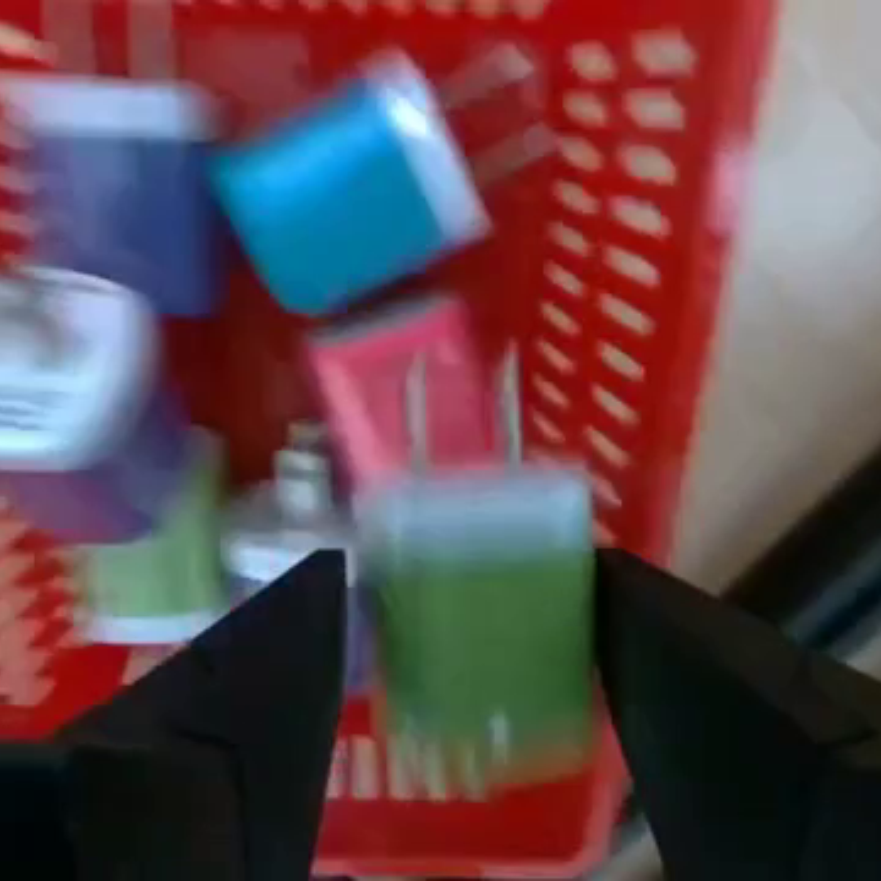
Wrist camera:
What distance lies between the white-topped block seen at (8, 380) and the tips of the gripper?
=> About 2.7 inches.
what's the in-plane offset to the blue cube seen at (351, 184) from the tool tip's line
=> 0.6 inches to the left, 2.0 inches up.
How far do the arm's fingertips sit from the green plug-like block seen at (473, 625)?
=> About 0.6 inches.
Give the along-axis distance from the fingertip plane to the blue cube seen at (351, 184).
=> About 1.2 inches.
